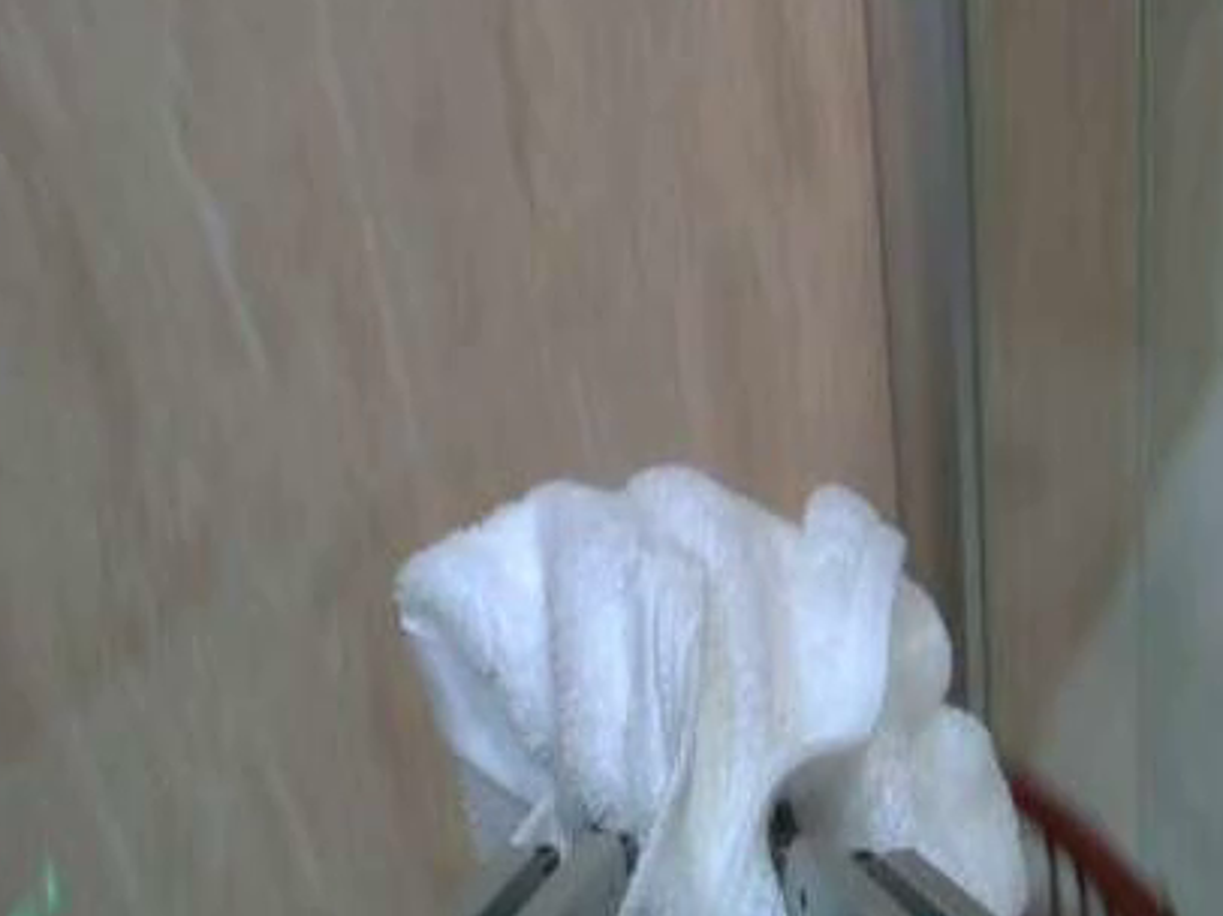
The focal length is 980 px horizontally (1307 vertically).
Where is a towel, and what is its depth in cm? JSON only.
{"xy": [658, 658], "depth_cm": 19.0}
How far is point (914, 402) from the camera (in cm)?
55.8
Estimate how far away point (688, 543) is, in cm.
20.4
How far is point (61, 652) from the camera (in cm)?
25.0
